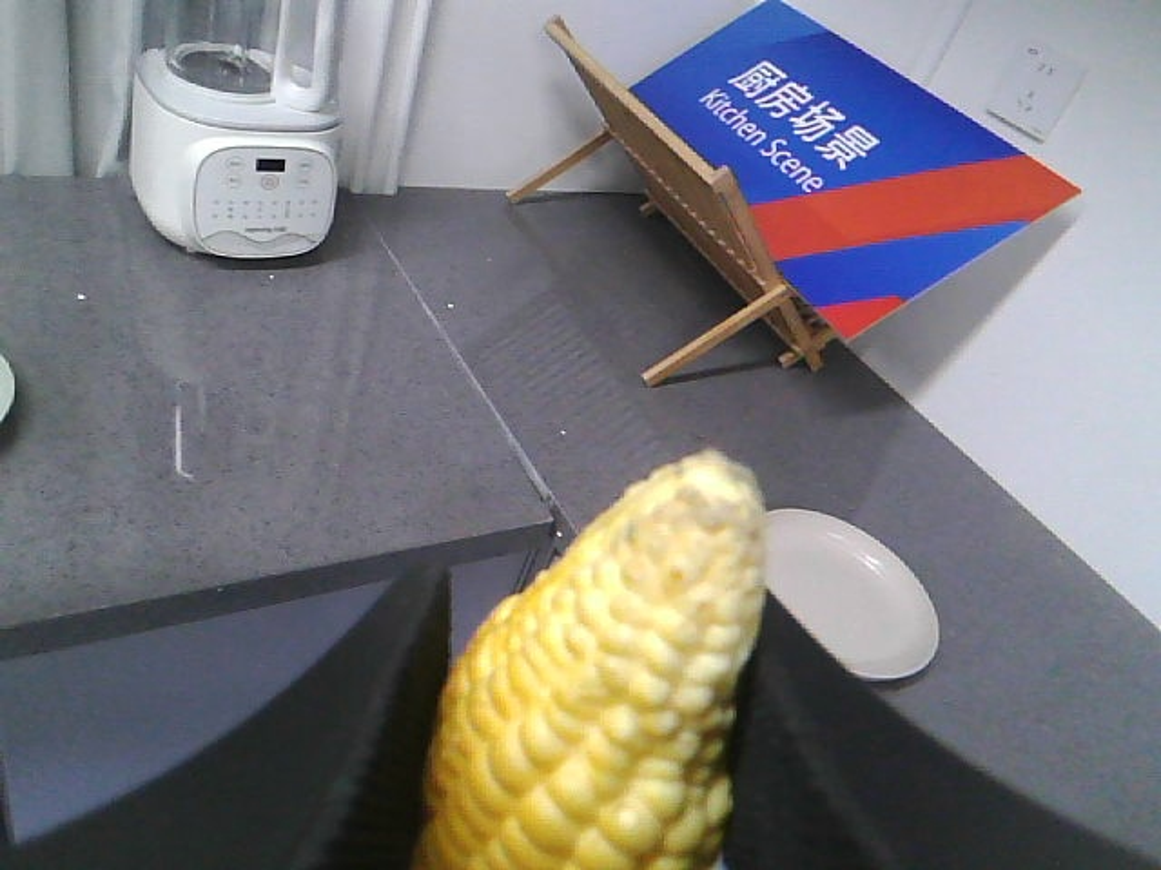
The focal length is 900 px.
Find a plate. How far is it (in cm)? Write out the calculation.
Location: (853, 589)
Edges: (769, 511), (926, 668)
Apparent span = √((926 - 769)² + (668 - 511)²) = 222 px
Physical span ≈ 19.9 cm
Depth = focal length · physical span / apparent span = 900 · 19.9 / 222 = 80.7 cm
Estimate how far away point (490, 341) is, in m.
1.038
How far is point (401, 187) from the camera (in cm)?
126.8
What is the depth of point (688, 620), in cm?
9.3
